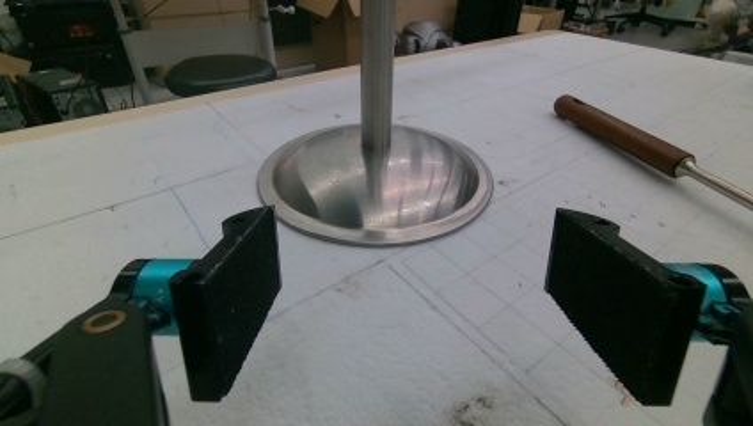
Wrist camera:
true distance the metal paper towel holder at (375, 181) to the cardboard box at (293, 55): 264.5 cm.
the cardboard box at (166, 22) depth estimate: 171.2 cm.
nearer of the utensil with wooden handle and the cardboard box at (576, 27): The utensil with wooden handle.
